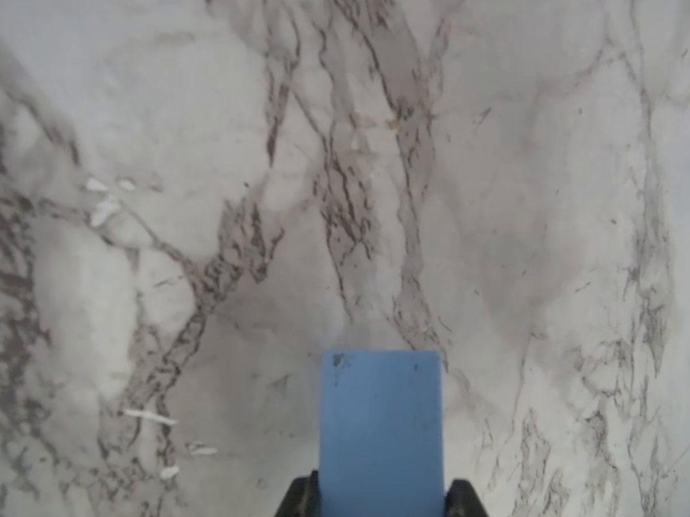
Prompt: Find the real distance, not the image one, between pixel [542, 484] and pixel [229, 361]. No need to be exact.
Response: About 0.16 m apart.

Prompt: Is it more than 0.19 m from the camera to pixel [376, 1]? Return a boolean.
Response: false

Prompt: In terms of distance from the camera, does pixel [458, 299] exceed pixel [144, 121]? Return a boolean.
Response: true

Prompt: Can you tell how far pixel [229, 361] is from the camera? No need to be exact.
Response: It's roughly 0.10 m from the lens.

